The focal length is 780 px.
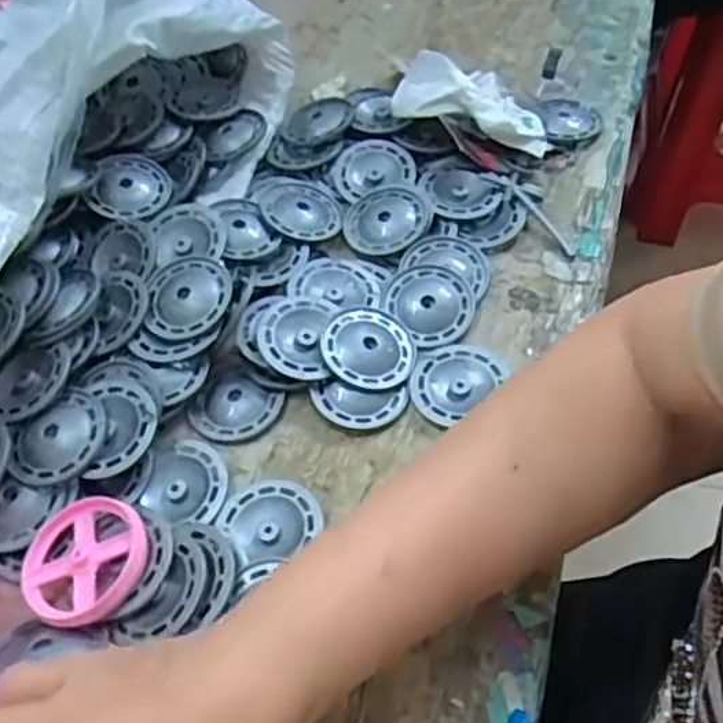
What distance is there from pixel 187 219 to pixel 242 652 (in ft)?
0.983

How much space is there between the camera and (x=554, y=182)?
544 mm

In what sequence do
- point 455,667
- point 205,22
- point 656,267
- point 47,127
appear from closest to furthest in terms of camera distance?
point 455,667
point 47,127
point 205,22
point 656,267

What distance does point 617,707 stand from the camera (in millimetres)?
463

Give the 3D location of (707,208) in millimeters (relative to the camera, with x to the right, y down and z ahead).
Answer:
(528, -234, 1190)

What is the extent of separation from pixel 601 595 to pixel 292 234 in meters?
0.300

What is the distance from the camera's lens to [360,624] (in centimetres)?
29.1

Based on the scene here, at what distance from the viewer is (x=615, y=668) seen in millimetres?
467

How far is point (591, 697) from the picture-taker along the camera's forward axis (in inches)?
18.38

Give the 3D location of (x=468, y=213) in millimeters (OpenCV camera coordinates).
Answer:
(72, -100, 528)

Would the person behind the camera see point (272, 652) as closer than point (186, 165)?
Yes

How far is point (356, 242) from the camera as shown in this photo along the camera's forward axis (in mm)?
527

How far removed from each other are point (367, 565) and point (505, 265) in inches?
10.77

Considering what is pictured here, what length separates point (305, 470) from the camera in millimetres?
437

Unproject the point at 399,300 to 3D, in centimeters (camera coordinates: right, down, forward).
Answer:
(2.4, -3.9, 49.3)

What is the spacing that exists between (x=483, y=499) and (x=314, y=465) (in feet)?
0.508

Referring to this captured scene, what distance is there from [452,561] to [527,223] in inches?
11.59

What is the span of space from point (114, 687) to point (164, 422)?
0.614ft

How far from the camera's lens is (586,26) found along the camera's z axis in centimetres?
65.3

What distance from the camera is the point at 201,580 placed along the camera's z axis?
15.02 inches

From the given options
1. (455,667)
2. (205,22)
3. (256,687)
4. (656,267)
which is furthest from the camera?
(656,267)

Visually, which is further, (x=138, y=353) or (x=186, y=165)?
(x=186, y=165)

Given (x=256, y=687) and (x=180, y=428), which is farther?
(x=180, y=428)
